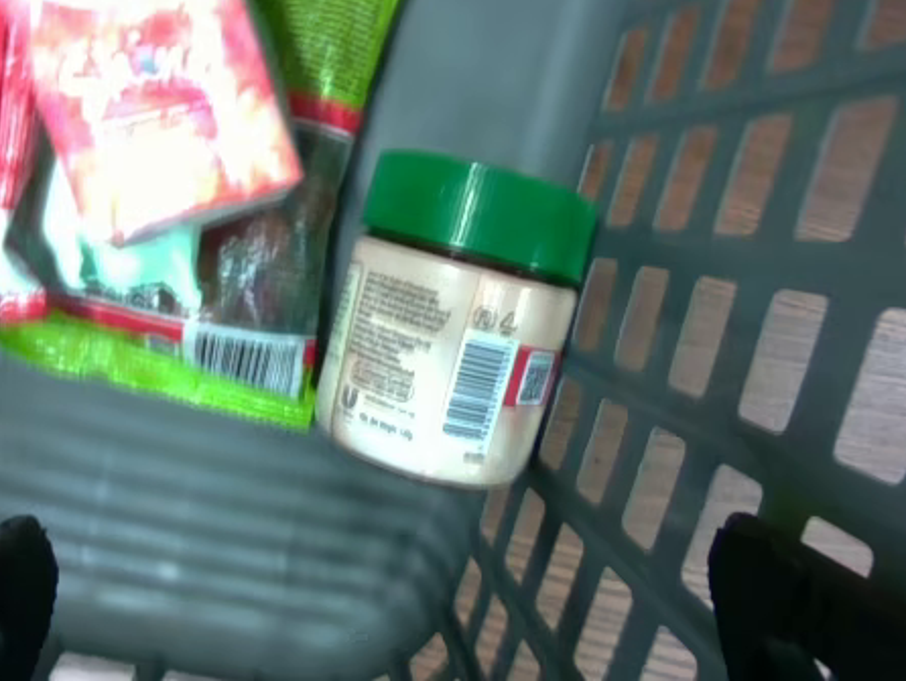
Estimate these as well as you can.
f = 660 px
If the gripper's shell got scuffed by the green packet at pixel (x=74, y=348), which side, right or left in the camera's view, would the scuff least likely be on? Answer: right
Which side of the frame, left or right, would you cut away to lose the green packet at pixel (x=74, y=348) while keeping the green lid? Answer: left
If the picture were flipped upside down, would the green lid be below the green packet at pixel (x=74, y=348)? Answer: yes
